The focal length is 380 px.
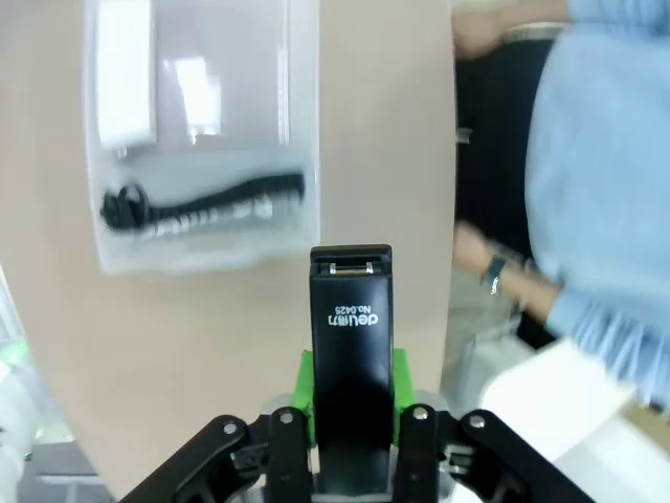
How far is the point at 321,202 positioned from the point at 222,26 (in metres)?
0.230

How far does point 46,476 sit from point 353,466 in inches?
74.79

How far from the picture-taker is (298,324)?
1.579 ft

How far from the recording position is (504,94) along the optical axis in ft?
1.564

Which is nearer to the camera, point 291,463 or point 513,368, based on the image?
point 291,463

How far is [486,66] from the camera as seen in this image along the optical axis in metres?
0.505

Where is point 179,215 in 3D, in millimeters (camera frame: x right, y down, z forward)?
(-128, -37, 293)

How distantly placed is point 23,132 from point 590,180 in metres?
0.629

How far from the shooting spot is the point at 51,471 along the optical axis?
3.893 feet

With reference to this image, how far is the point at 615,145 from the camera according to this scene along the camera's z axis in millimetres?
314

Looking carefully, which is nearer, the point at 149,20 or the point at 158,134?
the point at 149,20

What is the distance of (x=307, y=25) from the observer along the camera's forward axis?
1.014 ft

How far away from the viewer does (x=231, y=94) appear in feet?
1.188

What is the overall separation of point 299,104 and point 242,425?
0.327 meters

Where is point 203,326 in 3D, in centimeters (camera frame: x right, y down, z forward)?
(-15.9, 8.0, 43.6)

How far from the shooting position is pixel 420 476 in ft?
0.273

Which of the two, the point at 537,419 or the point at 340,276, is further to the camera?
the point at 537,419
